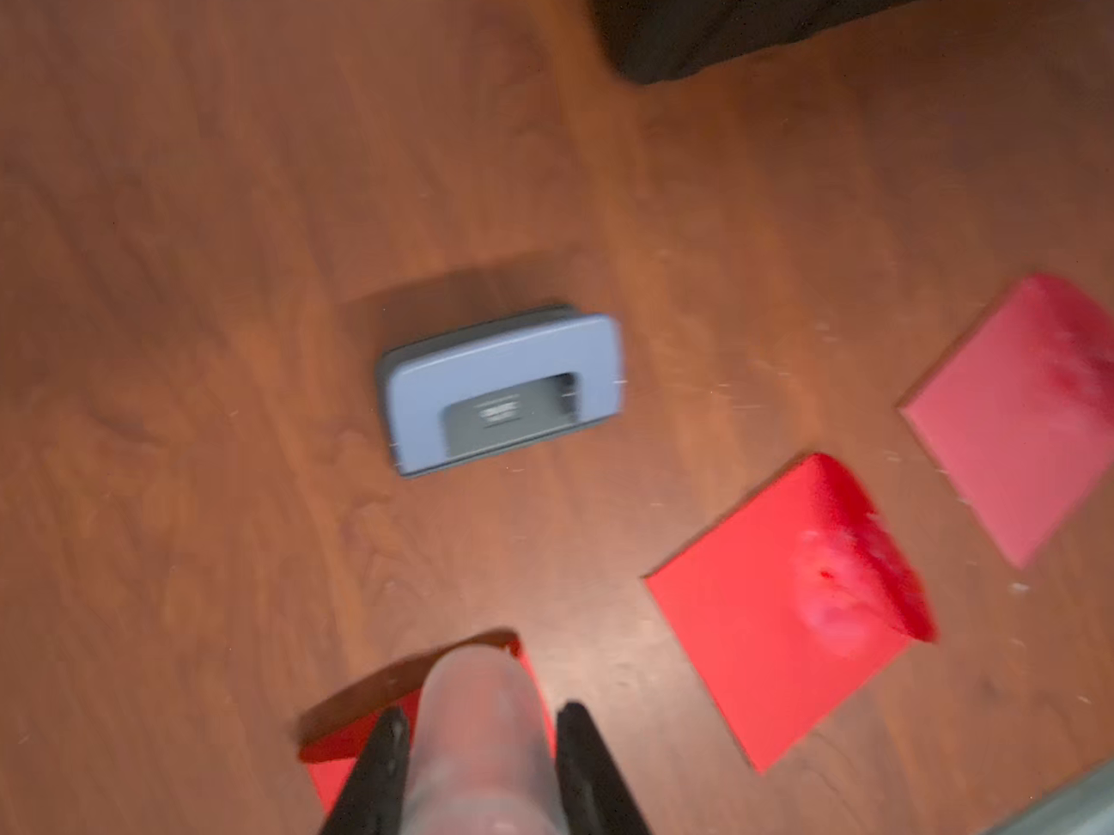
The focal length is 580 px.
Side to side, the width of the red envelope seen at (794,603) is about 0.116 m.
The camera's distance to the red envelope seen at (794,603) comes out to 0.308 m.
